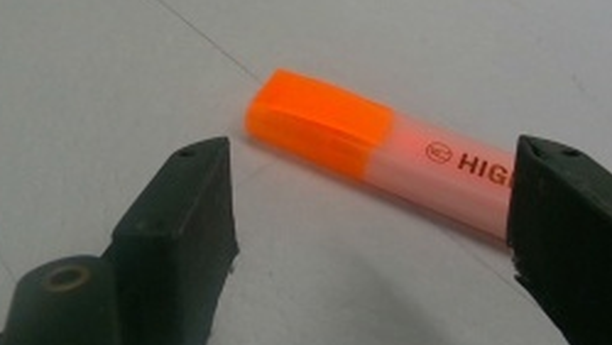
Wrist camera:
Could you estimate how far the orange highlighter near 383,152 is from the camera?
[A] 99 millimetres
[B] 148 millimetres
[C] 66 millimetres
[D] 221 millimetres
B
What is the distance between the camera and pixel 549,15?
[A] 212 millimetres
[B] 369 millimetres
A
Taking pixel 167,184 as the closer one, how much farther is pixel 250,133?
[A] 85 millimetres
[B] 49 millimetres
A
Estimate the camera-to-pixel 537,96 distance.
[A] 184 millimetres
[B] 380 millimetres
A
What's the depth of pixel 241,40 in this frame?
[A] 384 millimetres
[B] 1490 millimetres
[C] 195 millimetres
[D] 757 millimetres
C
